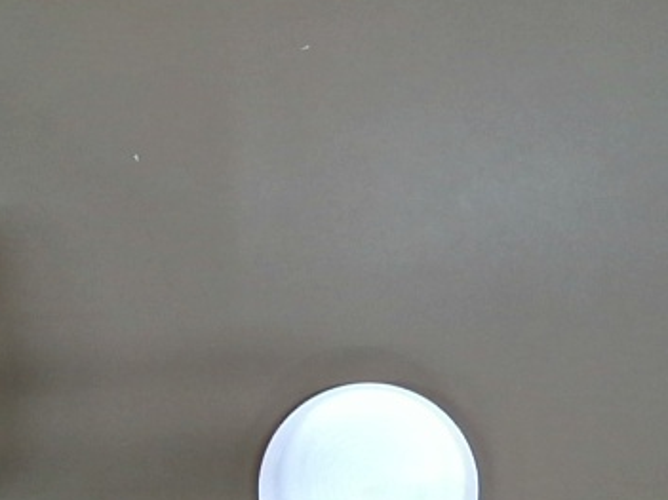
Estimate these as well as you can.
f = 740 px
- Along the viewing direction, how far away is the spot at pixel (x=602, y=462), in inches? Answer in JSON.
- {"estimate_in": 24.3}
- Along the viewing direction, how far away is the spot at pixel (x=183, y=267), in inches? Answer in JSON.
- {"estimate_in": 24.6}
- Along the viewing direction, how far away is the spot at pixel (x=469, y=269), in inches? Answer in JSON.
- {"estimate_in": 24.4}
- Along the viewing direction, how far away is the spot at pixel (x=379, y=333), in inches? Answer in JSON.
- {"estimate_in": 24.5}
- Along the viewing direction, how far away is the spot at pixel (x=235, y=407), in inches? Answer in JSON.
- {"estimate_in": 24.5}
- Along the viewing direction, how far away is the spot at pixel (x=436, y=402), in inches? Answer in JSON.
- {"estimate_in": 24.4}
